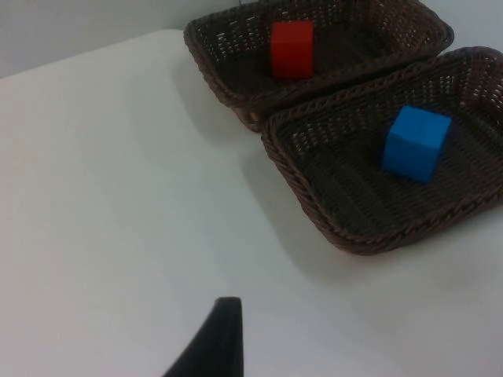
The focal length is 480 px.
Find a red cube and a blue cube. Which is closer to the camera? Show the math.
Red cube: at (293, 49), depth ≈ 57.8 cm
Blue cube: at (416, 144), depth ≈ 46.6 cm
Comparison: 46.6 < 57.8
Answer: blue cube
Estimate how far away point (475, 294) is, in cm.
42.6
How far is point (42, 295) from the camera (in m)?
0.46
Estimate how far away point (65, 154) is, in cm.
57.8
